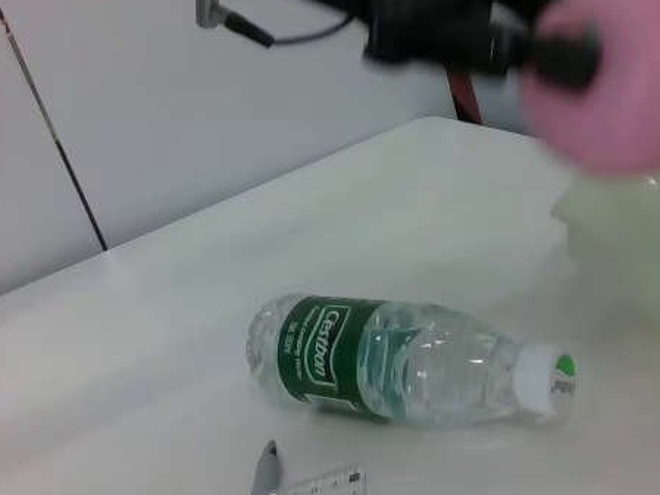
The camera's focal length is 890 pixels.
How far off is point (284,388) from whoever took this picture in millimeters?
480 millimetres
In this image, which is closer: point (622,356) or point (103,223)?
point (622,356)
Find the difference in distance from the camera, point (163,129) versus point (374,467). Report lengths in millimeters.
419 millimetres
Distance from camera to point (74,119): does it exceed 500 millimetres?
yep
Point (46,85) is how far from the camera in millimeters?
793 millimetres
